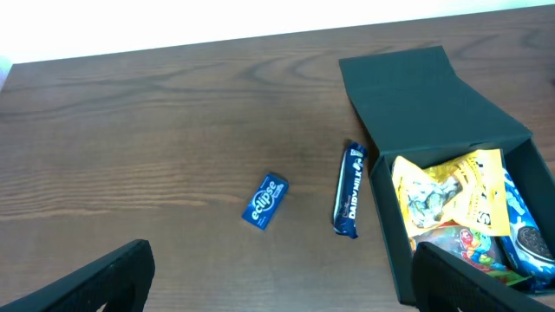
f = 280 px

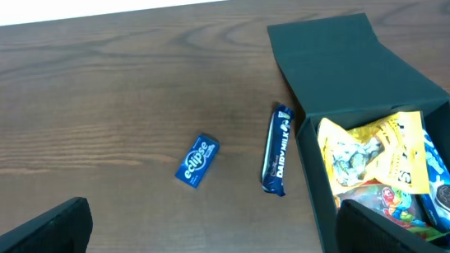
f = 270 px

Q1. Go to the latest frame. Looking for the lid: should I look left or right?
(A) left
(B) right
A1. B

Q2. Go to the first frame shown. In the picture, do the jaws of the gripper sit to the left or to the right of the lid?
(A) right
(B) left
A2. B

